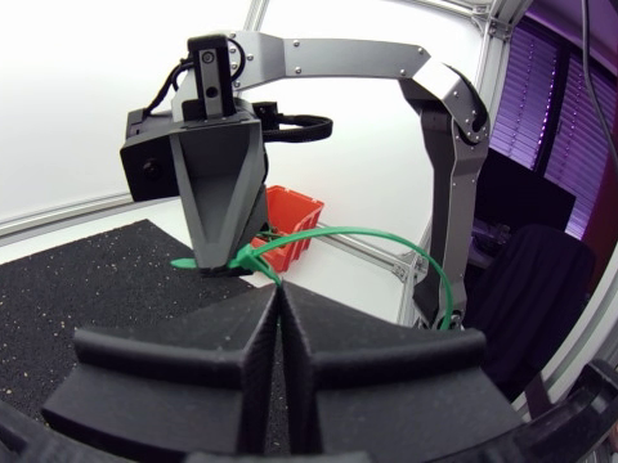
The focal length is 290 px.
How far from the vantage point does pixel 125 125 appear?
56.5cm

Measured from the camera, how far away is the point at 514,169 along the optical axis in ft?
4.588

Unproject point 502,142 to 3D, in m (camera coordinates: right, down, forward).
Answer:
(1.601, -0.681, 1.920)

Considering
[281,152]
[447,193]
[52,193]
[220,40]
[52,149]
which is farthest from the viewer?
[281,152]

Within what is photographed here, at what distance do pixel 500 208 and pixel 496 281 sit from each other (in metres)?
0.860

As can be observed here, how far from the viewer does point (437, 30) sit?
597 mm

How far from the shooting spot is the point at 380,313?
596mm

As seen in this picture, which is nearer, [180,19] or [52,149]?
[52,149]

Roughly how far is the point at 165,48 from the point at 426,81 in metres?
0.639

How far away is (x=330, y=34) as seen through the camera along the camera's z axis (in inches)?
27.67

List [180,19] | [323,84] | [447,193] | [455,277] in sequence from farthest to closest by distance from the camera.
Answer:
1. [323,84]
2. [180,19]
3. [455,277]
4. [447,193]

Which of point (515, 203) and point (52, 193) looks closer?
point (52, 193)

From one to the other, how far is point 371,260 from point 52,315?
757mm

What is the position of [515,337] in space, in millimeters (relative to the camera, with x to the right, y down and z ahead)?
(728, 380, 784)

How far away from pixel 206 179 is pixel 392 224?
72.3 cm

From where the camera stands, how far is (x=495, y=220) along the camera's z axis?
1.528 meters

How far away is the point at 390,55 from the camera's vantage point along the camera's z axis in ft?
0.739

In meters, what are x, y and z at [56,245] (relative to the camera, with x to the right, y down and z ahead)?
(-0.489, 0.038, 0.412)

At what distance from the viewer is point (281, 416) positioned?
0.990 feet

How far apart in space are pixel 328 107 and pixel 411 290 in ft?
1.761

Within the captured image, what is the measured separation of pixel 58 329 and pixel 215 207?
35.2 centimetres

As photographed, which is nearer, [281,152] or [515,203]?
[281,152]

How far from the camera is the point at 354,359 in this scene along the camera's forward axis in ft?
0.134
